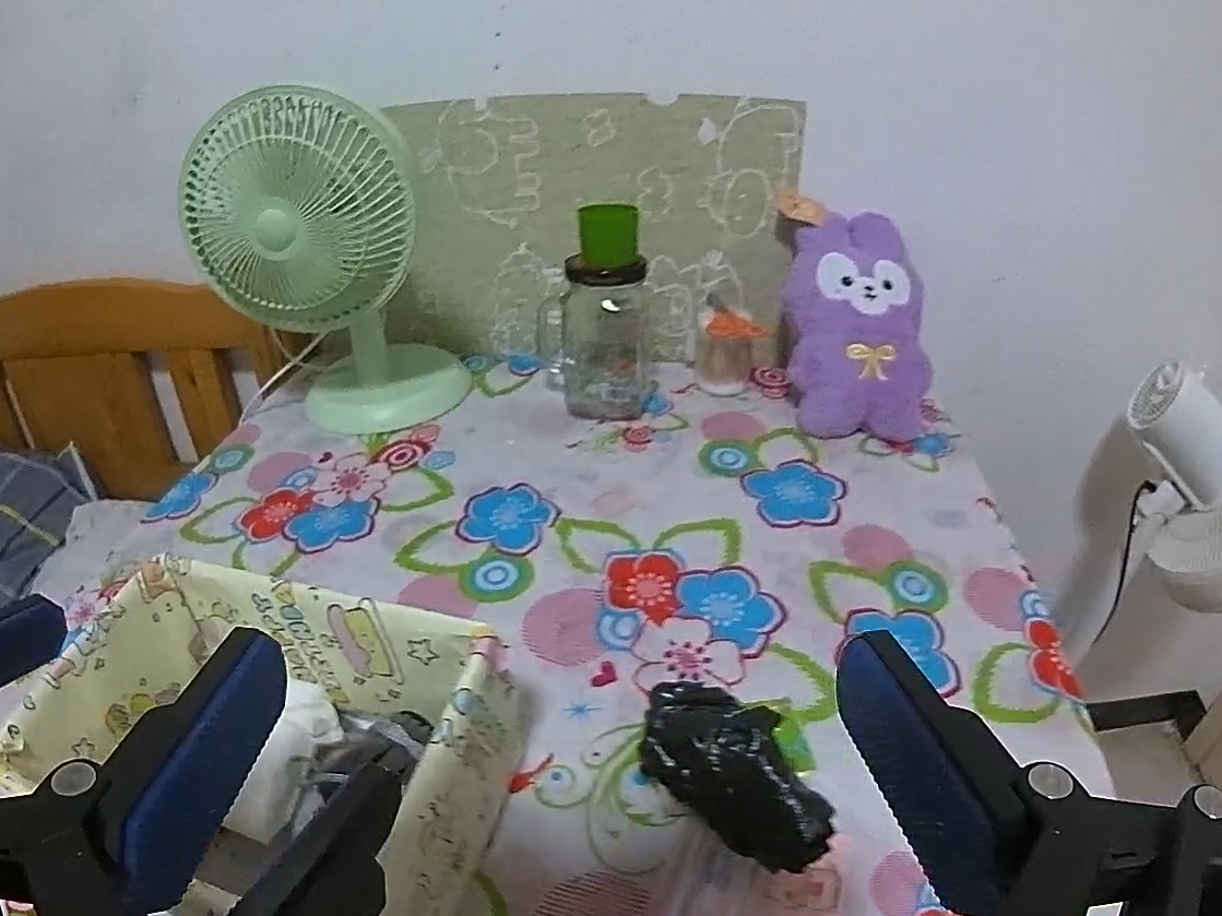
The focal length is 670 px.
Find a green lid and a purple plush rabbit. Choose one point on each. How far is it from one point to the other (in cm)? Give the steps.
Green lid: pixel (604, 226), depth ≈ 53.7 cm
Purple plush rabbit: pixel (852, 289), depth ≈ 55.0 cm
Gap across the image ≈ 22.8 cm
Depth gap = 55.0 - 53.7 = 1.3 cm
Total distance = √(gap across the image² + depth gap²) = √(22.8² + 1.3²) = 22.8 cm
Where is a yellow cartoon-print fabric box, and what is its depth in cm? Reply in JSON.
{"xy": [379, 659], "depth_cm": 28.8}
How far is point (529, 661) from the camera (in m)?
0.375
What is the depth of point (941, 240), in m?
0.595
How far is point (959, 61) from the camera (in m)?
0.496
